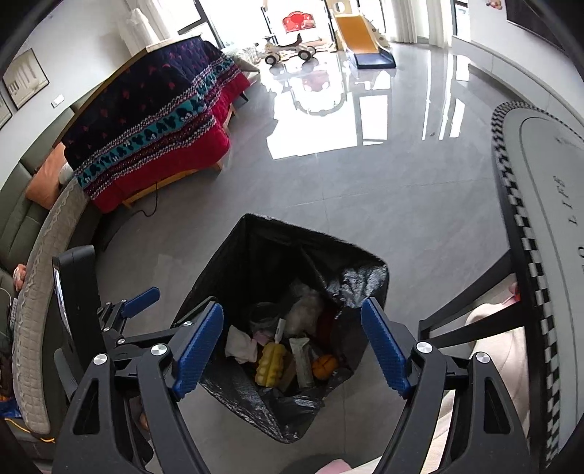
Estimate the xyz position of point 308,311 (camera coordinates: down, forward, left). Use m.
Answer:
(0.148, 0.490, -0.035)

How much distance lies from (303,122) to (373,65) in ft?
3.527

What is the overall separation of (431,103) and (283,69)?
4.975 ft

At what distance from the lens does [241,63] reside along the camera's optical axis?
108.0cm

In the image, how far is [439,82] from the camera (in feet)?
3.494

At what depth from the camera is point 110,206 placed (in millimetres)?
891

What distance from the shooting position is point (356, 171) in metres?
0.760

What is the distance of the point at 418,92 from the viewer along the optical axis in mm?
1007

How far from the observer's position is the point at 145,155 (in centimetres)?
76.8

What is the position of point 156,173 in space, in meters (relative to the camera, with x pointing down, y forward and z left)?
(-0.336, 0.862, 0.636)

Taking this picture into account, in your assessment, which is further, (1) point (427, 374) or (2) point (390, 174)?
(2) point (390, 174)

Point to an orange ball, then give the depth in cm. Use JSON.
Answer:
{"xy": [324, 365], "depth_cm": 43.6}

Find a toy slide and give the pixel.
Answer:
(361,33)

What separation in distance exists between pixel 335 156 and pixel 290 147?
0.720 ft

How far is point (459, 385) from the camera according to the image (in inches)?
2.25

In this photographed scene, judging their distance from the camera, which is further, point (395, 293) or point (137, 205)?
point (137, 205)

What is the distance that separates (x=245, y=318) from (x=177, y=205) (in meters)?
0.683

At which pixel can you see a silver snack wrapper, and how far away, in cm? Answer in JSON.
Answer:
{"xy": [302, 362], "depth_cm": 44.7}

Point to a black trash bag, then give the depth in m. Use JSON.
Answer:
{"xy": [262, 247], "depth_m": 0.499}

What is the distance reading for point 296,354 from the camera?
1.497 ft

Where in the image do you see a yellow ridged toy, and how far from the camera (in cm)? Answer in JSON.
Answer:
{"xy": [271, 362], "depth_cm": 43.3}

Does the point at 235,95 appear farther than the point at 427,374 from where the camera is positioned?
Yes
